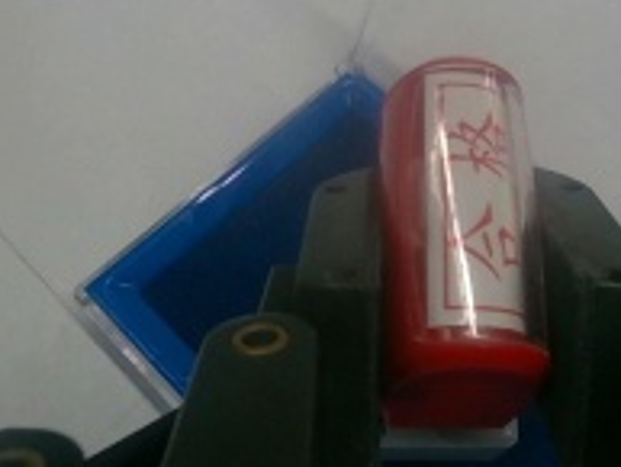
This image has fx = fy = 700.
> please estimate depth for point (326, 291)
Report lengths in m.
0.075 m
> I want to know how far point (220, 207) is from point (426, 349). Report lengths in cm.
9.0 cm
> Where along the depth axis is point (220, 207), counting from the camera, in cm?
16.2 cm
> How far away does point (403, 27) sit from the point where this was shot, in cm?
20.1 cm
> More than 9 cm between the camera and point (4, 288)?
Yes
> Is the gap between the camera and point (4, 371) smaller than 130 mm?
No
